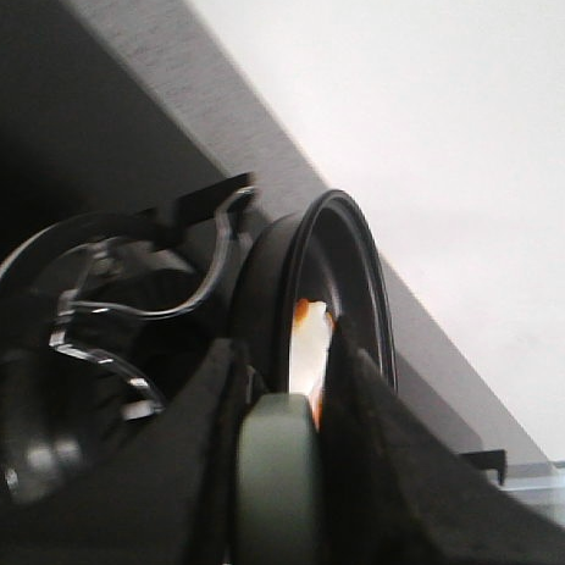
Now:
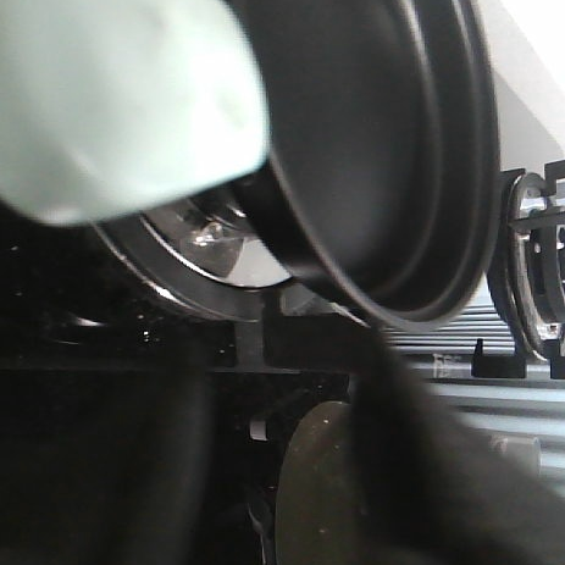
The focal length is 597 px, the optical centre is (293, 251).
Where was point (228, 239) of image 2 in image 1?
hidden
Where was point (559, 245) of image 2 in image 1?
hidden
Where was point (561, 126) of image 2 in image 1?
[479, 415]
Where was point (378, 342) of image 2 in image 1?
on the gripper
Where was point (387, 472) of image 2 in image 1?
on the gripper
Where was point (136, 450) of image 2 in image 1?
on the gripper
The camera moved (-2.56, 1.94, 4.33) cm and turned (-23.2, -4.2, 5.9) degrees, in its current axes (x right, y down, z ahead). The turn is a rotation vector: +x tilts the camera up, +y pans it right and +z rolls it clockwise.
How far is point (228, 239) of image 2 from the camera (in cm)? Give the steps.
Match in image 1: hidden, so can't triangulate
Depth by eye ≈ 23.2 cm
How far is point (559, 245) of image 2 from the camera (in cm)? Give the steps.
Match in image 1: hidden, so can't triangulate
Depth by eye ≈ 56.1 cm
